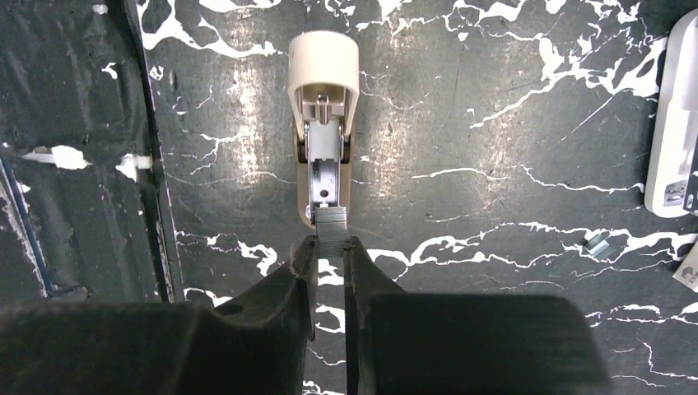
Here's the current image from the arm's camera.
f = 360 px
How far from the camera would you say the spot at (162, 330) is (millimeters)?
About 32 mm.
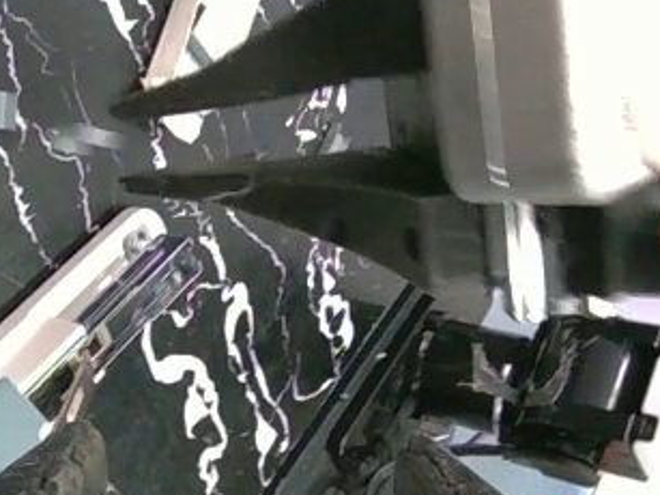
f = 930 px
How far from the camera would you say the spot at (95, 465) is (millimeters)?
About 137 mm.
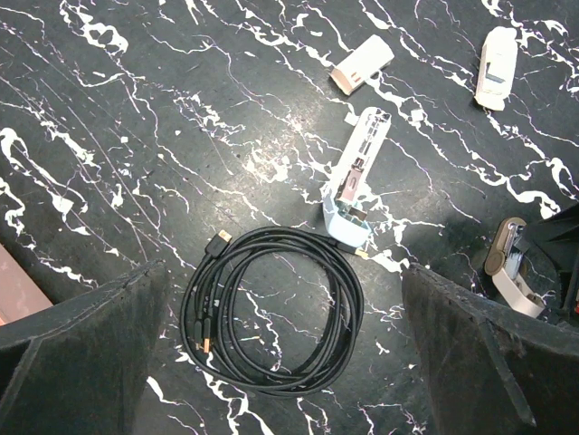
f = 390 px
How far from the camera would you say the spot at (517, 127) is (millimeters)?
About 403 mm.
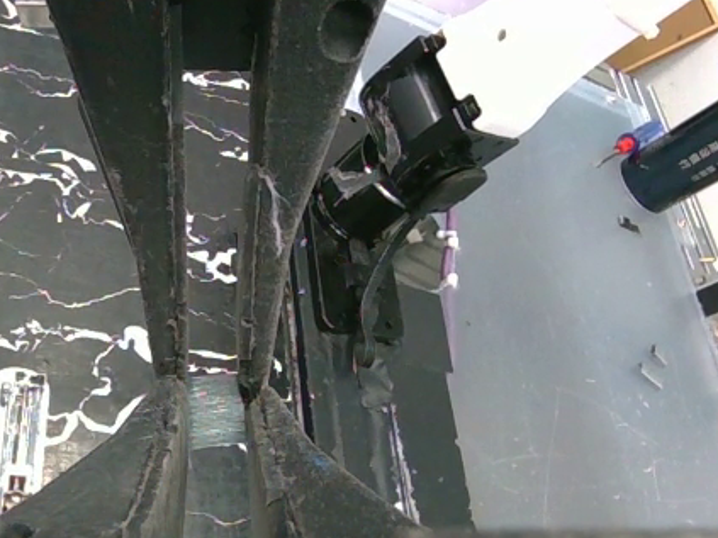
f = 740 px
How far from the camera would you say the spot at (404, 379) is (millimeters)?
About 514 mm.
